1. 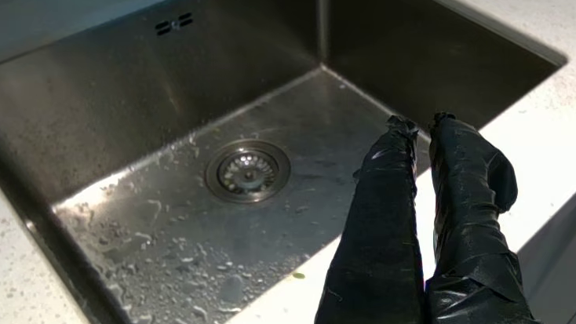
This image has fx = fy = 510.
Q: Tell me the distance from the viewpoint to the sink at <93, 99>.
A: approximately 63.7 cm
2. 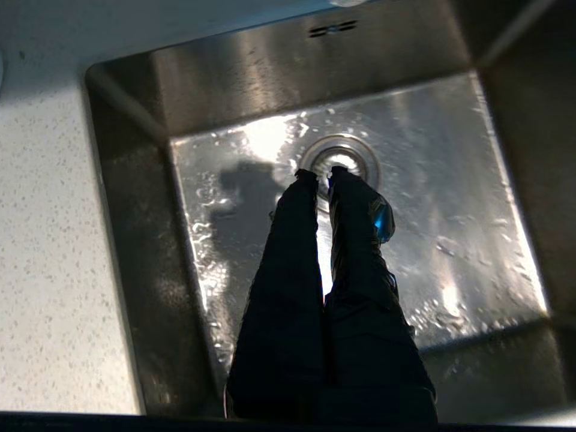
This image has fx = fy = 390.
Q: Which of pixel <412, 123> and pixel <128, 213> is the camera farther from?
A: pixel <412, 123>
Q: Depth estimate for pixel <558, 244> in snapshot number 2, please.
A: approximately 49.5 cm
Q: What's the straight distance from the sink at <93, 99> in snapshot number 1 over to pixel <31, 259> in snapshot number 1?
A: approximately 30.2 cm
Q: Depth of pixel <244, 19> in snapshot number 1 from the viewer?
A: approximately 71.3 cm
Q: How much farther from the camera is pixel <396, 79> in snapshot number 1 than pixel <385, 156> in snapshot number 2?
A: 17.2 cm
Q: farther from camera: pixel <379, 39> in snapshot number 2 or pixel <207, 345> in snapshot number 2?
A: pixel <207, 345> in snapshot number 2
